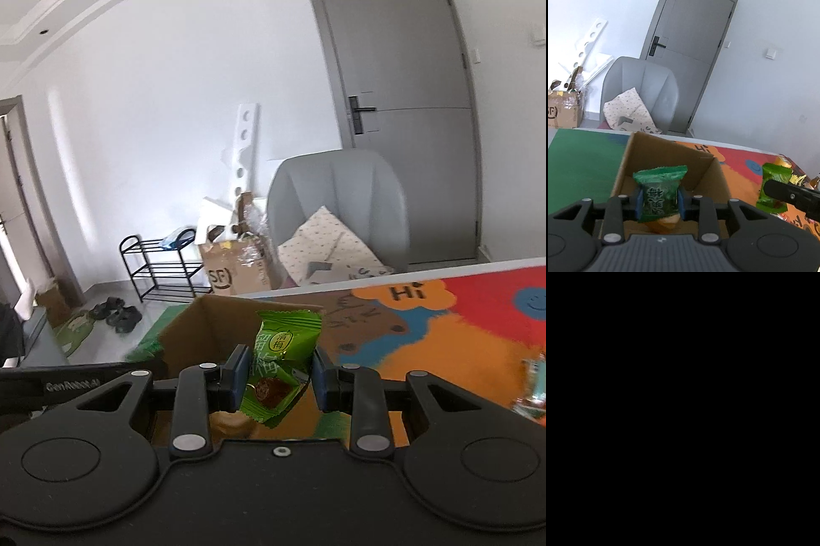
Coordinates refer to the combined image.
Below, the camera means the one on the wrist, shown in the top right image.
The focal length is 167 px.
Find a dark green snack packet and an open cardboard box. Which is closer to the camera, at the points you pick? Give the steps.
Dark green snack packet: at (661, 188), depth ≈ 14.0 cm
Open cardboard box: at (638, 156), depth ≈ 29.2 cm
Compare the depths: 14.0 < 29.2
Closer: dark green snack packet
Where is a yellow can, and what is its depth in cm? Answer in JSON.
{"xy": [784, 161], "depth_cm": 56.5}
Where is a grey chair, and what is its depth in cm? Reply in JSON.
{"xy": [641, 89], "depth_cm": 99.4}
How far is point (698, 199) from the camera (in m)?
0.10
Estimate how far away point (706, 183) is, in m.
0.29
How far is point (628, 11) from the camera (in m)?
1.24
